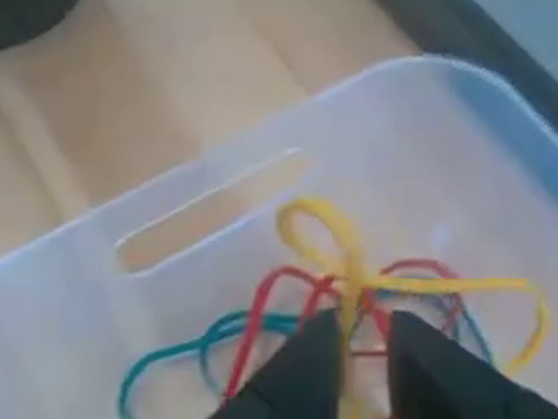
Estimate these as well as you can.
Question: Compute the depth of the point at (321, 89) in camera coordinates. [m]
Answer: approx. 0.243 meters

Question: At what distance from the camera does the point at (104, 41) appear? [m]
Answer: approx. 0.259 meters

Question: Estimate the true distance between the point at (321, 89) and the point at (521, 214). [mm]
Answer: approx. 91 millimeters

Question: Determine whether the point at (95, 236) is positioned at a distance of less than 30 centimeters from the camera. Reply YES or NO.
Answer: YES

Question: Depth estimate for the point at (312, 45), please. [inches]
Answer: approx. 10.0 inches

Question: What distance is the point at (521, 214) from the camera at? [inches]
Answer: approx. 8.3 inches

